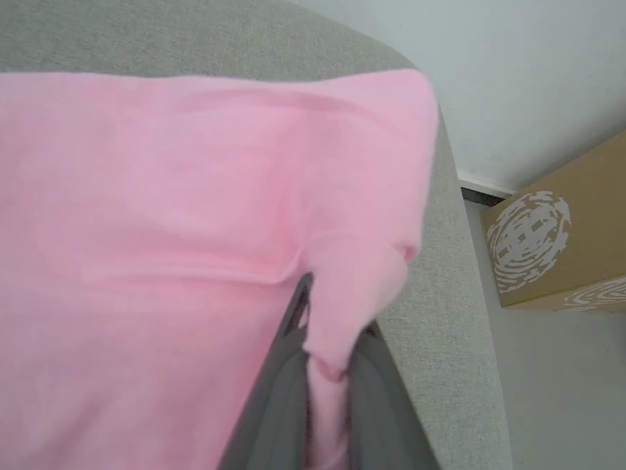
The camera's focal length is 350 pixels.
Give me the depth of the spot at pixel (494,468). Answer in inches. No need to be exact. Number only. 9
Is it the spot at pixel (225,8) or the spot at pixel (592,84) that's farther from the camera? spot at pixel (592,84)
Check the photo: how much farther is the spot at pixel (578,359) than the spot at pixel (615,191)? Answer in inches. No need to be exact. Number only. 8
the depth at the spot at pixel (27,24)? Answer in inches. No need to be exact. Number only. 9
